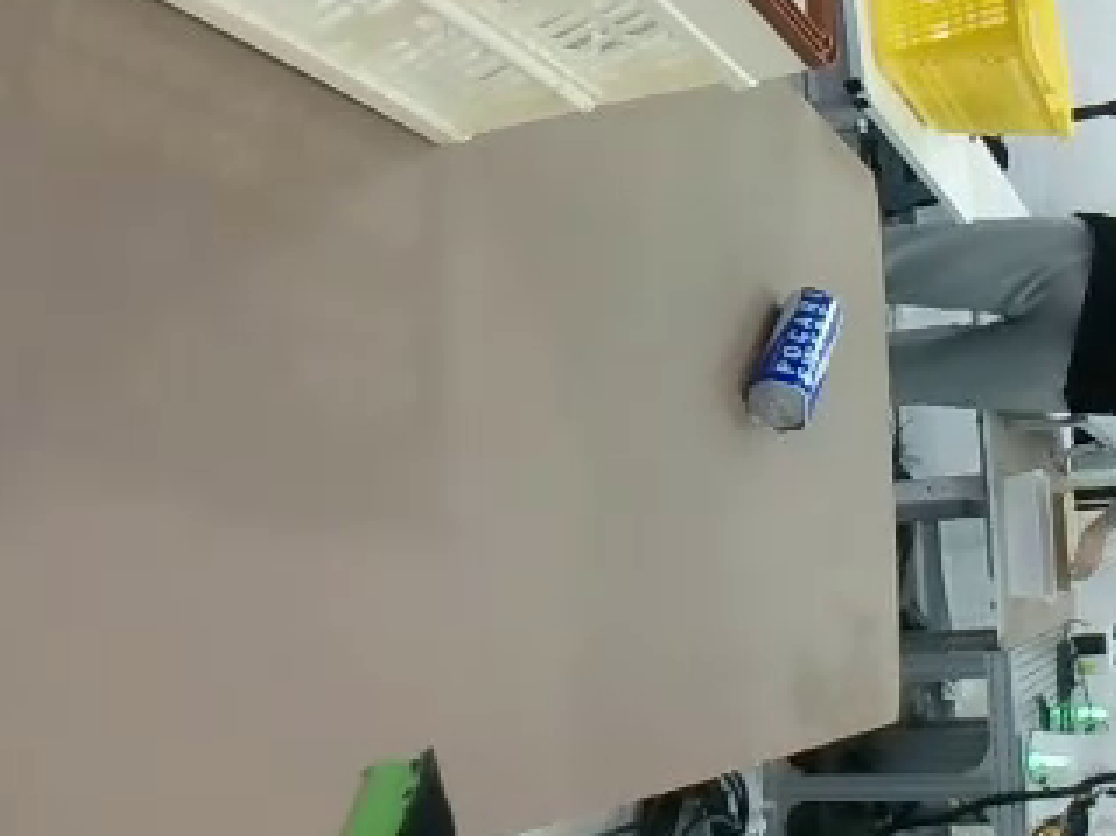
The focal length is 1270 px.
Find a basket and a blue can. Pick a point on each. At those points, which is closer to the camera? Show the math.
Basket: pixel (963, 1), depth: about 147.1 cm
Blue can: pixel (792, 369), depth: about 98.7 cm
Depths: 98.7 < 147.1
Answer: blue can
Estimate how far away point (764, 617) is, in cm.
96.9
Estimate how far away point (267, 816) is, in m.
0.467
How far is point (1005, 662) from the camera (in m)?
2.637
